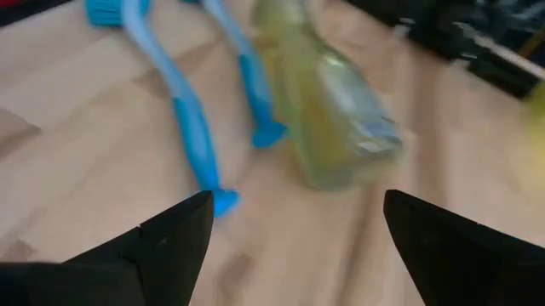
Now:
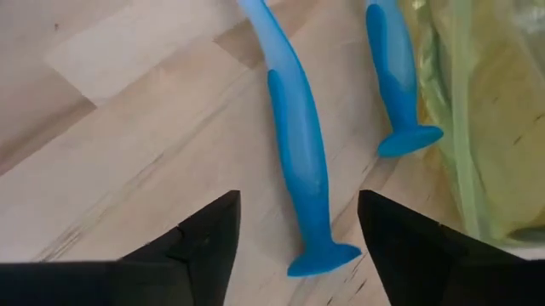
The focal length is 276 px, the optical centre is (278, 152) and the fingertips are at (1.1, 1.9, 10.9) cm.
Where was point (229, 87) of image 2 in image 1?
[144, 112]
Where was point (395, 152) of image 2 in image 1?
[262, 144]
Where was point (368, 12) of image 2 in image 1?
[240, 59]
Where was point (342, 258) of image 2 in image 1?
[228, 199]
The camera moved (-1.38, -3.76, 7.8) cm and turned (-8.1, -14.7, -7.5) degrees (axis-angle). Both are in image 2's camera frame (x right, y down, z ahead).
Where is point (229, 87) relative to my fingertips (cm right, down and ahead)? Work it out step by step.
Match in image 1: (144, 112)
Lens distortion: small
With the camera's turn undone = (144, 112) rotated by (8.1, 14.7, 7.5) degrees = (229, 64)
Parallax in y = 64 - 87 = -23 px
Pixels from centre = 64 - 152 = -88 px
Depth = (focal length * move down - pixels from centre * move ahead) / parallax = (276 * (-3.76) - (-88) * 7.8) / (-23) = (-1037.76 - (-686.4)) / (-23) = -351.36 / (-23) = 15.3 cm
Right of the camera = (x - centre x) * depth / focal length = (229 - 278) * 15.3 / 276 = -2.7 cm
Down from the camera = (y - centre y) * depth / focal length = (87 - 152) * 15.3 / 276 = -3.6 cm
Offset = (right, down, depth) - fingertips = (-2.7, -3.6, 15.3) - (1.1, 1.9, 10.9) = (-3.8, -5.5, 4.4) cm
Is that point where the fingertips would close? no
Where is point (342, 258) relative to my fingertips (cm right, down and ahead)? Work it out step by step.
Match in image 1: (228, 199)
Lens distortion: small
With the camera's turn undone = (228, 199) rotated by (8.1, 14.7, 7.5) degrees = (296, 157)
Parallax in y = 157 - 258 = -101 px
Pixels from centre = 157 - 152 = 5 px
Depth = (focal length * move down - pixels from centre * move ahead) / parallax = (276 * (-3.76) - 5 * 7.8) / (-101) = (-1037.76 - 39) / (-101) = -1076.76 / (-101) = 10.7 cm
Right of the camera = (x - centre x) * depth / focal length = (342 - 278) * 10.7 / 276 = 2.5 cm
Down from the camera = (y - centre y) * depth / focal length = (258 - 152) * 10.7 / 276 = 4.1 cm
Offset = (right, down, depth) - fingertips = (2.5, 4.1, 10.7) - (1.1, 1.9, 10.9) = (1.4, 2.2, -0.2) cm
Is that point where the fingertips would close? no
